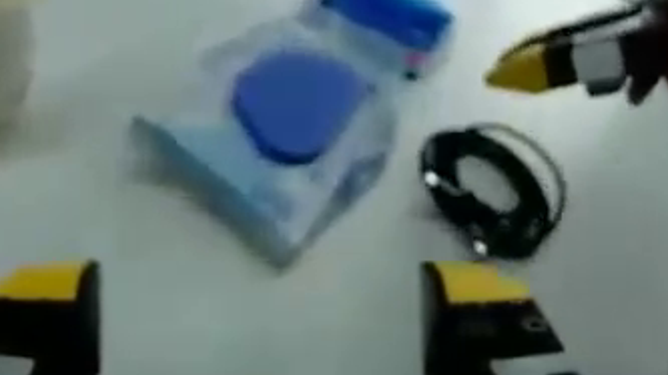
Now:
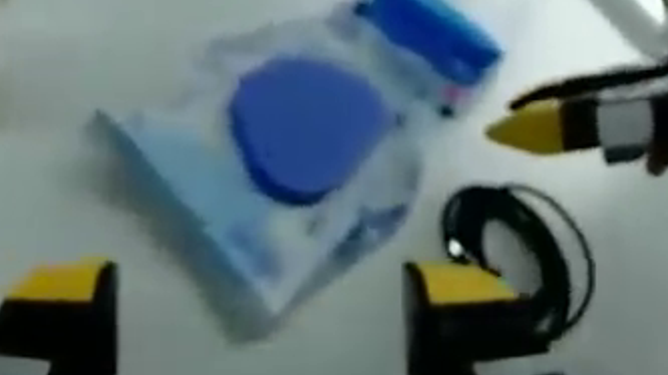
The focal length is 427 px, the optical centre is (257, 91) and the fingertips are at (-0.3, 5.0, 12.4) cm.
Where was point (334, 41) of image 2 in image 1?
[307, 32]
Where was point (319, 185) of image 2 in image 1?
[314, 147]
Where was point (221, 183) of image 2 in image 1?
[239, 156]
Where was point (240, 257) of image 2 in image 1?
[264, 207]
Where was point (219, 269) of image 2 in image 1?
[250, 217]
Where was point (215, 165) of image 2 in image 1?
[231, 144]
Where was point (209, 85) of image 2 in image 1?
[212, 84]
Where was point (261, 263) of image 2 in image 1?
[280, 210]
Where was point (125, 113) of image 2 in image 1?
[157, 114]
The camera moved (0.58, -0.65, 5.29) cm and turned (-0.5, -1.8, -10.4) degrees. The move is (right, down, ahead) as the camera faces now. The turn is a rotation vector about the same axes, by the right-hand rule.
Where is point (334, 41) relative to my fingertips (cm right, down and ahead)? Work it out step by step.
In image 1: (307, 32)
Lens distortion: small
Without the rotation = (307, 32) rotated by (0.5, 1.8, 10.4) degrees = (331, 39)
Shift in x = 331 - 334 = -3 px, too small to triangulate
Depth: about 27.7 cm
Right of the camera = (x - centre x) * depth / focal length = (334 - 257) * 27.7 / 427 = 5.0 cm
Down from the camera = (y - centre y) * depth / focal length = (41 - 91) * 27.7 / 427 = -3.2 cm
Offset = (right, down, depth) - fingertips = (5.0, -3.2, 27.7) - (-0.3, 5.0, 12.4) = (5.3, -8.2, 15.3) cm
Would the fingertips close on that exact spot? no
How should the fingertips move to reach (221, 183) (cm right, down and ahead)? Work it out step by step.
In image 1: (239, 156)
Lens distortion: small
Without the rotation = (239, 156) rotated by (0.5, 1.8, 10.4) degrees = (241, 149)
Shift in y = 149 - 183 = -34 px
Pixels from centre = 149 - 91 = 58 px
Depth = (focal length * move down - pixels from centre * move ahead) / shift = (427 * (-0.65) - 58 * 5.29) / (-34) = (-277.55 - 306.82) / (-34) = -584.37 / (-34) = 17.2 cm
Right of the camera = (x - centre x) * depth / focal length = (221 - 257) * 17.2 / 427 = -1.5 cm
Down from the camera = (y - centre y) * depth / focal length = (183 - 91) * 17.2 / 427 = 3.7 cm
Offset = (right, down, depth) - fingertips = (-1.5, 3.7, 17.2) - (-0.3, 5.0, 12.4) = (-1.2, -1.3, 4.8) cm
Would the fingertips close on that exact spot? no
